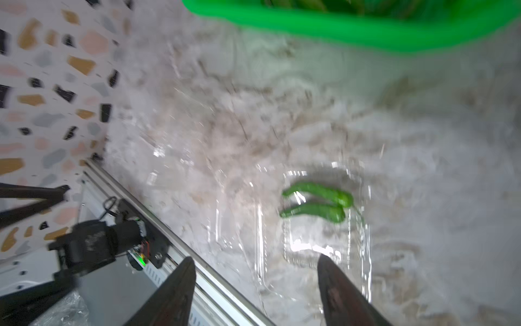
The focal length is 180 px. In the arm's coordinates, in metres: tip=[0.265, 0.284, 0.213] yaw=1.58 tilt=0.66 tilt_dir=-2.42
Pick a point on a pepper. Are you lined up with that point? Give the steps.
Pepper: at (332, 213)
Where the gripper would land if lowered straight down: (316, 202)
Offset right in the picture ≈ 0.023 m
Offset up in the picture ≈ -0.004 m
Picture right, in the arm's axes = (cos(yaw), sin(yaw)) = (cos(1.58), sin(1.58)) = (-0.009, 1.000)
Picture up, in the arm's axes = (-sin(yaw), cos(yaw)) = (-1.000, -0.009)
Move = offset right · picture right + offset up · picture up = 0.023 · (-0.009, 1.000) + (-0.004) · (-1.000, -0.009) = (0.004, 0.023) m
New position = tip + move = (0.265, 0.284) + (0.004, 0.023) = (0.269, 0.307) m
Distance to move = √(0.004² + 0.023²) = 0.023 m
Lined up (within 0.02 m)? 0.023 ≥ 0.02, so no
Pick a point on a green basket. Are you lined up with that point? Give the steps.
Green basket: at (351, 30)
Where the gripper would land if lowered straight down: (316, 202)
Offset right in the picture ≈ 0.044 m
Offset up in the picture ≈ 0.167 m
Picture right, in the arm's axes = (cos(yaw), sin(yaw)) = (cos(1.58), sin(1.58)) = (-0.009, 1.000)
Picture up, in the arm's axes = (-sin(yaw), cos(yaw)) = (-1.000, -0.009)
Move = offset right · picture right + offset up · picture up = 0.044 · (-0.009, 1.000) + 0.167 · (-1.000, -0.009) = (-0.167, 0.042) m
New position = tip + move = (0.265, 0.284) + (-0.167, 0.042) = (0.098, 0.326) m
Distance to move = √((-0.167)² + 0.042²) = 0.172 m
Lined up (within 0.02 m)? 0.172 ≥ 0.02, so no
